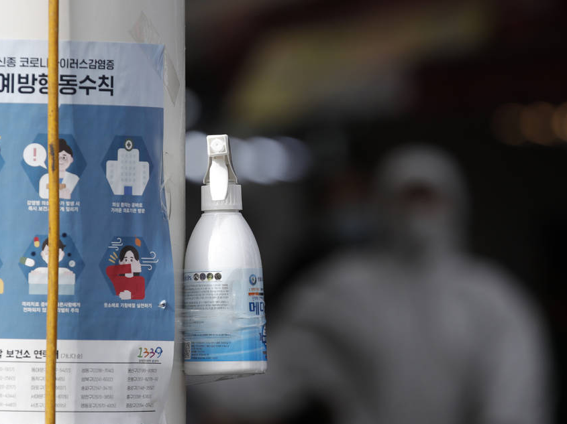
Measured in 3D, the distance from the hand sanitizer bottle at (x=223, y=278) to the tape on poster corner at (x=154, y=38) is eight inches.
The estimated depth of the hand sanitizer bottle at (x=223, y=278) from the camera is thirty-four inches.
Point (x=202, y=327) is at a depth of thirty-four inches.
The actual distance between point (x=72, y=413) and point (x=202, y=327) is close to five inches.
